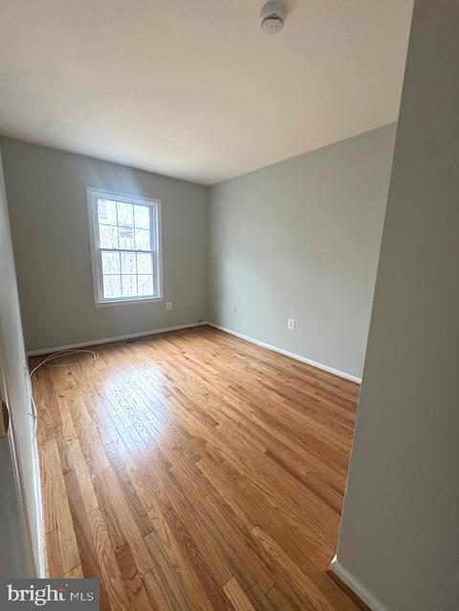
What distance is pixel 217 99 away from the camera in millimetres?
1889

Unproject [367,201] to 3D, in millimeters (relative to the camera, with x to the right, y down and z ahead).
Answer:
(1349, -1013, 2357)

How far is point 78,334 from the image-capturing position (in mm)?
3312

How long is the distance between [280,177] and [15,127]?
112 inches

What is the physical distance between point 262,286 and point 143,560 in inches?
116

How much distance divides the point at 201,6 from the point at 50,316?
3272 millimetres

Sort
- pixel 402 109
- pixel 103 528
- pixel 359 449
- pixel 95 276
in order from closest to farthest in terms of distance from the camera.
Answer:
pixel 402 109, pixel 359 449, pixel 103 528, pixel 95 276

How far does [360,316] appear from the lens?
2.52 metres

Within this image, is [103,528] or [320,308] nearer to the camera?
[103,528]

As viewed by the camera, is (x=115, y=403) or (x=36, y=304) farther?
(x=36, y=304)

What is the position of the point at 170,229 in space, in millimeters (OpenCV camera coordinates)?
(-966, -1249, 3967)

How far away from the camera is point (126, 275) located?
370 centimetres

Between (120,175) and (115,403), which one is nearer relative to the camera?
(115,403)

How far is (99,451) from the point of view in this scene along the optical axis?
159 centimetres

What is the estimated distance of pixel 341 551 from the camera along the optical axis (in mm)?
966

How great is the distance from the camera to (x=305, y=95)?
181 centimetres

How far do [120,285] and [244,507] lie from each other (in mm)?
3265

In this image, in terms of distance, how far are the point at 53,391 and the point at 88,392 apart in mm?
317

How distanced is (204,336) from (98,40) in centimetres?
331

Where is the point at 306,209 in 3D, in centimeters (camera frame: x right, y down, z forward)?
(90, -113, 284)

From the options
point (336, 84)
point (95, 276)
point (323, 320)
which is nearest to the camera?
point (336, 84)

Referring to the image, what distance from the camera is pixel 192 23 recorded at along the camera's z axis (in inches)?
50.6

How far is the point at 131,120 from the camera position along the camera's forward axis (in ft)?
7.22
